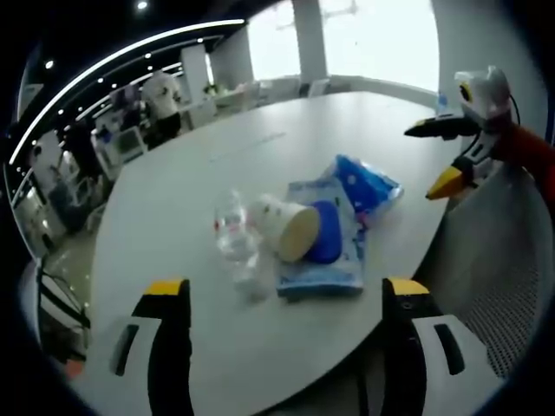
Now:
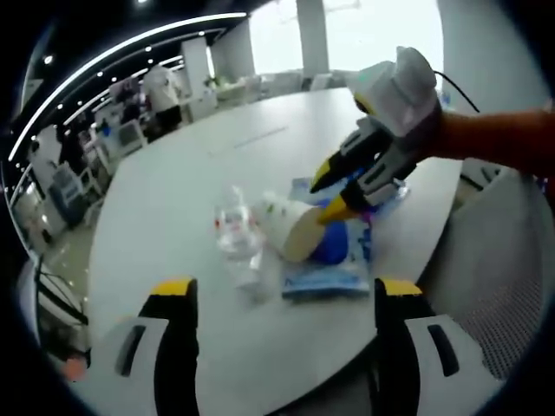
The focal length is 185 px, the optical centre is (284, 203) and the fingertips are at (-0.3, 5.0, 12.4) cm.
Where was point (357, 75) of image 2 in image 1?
[354, 79]
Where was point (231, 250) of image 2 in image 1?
[229, 250]
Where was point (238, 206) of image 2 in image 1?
[237, 209]
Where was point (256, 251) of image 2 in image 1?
[253, 252]
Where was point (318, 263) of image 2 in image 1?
[313, 261]
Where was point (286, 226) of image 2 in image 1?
[281, 227]
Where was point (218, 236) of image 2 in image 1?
[217, 237]
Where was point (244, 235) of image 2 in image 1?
[241, 236]
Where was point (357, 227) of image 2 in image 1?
[351, 227]
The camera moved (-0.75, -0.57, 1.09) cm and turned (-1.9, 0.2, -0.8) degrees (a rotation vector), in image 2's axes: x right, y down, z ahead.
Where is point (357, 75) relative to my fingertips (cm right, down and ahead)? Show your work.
Match in image 1: (354, 79)
Lens distortion: too large to triangulate
Estimated depth ≈ 12.5 cm
Right of the camera ≈ 6.4 cm
Down from the camera ≈ -11.4 cm
From the fingertips = (right, down, depth) − fingertips = (6.4, -11.4, 12.5) − (-0.3, 5.0, 12.4) = (6.7, -16.4, 0.1) cm
Between the fingers? no
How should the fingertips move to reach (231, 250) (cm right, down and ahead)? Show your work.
Match in image 1: (229, 250)
Lens distortion: small
Without the rotation = (229, 250) rotated by (1.9, -0.2, 0.8) degrees = (228, 243)
Shift in y = 243 − 250 = -7 px, too small to triangulate
Estimated depth ≈ 22.6 cm
Right of the camera ≈ -6.9 cm
Down from the camera ≈ 6.0 cm
From the fingertips = (right, down, depth) − fingertips = (-6.9, 6.0, 22.6) − (-0.3, 5.0, 12.4) = (-6.6, 1.0, 10.2) cm
Between the fingers? no
